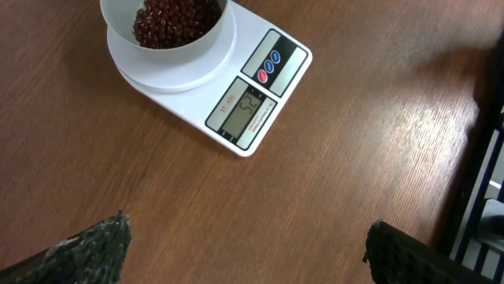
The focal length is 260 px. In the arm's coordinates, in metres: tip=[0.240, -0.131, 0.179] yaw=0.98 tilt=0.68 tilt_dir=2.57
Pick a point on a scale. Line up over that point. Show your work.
Scale: pixel (224, 91)
Where the gripper would land: (253, 211)
Offset right in the image ≈ -0.034 m
Offset up in the image ≈ 0.130 m
Image right, in the arm's axes = (cos(yaw), sin(yaw)) = (cos(0.98), sin(0.98)) = (0.557, 0.830)
Image up, in the arm's axes = (-sin(yaw), cos(yaw)) = (-0.830, 0.557)
Move = offset right * image right + offset up * image up = -0.034 * (0.557, 0.830) + 0.130 * (-0.830, 0.557) = (-0.127, 0.044) m
Target = tip + move = (0.240, -0.131) + (-0.127, 0.044) = (0.113, -0.087) m
Distance to move = sqrt((-0.127)^2 + 0.044^2) = 0.134 m
Lined up already (within 0.02 m)? 0.134 >= 0.02, so no
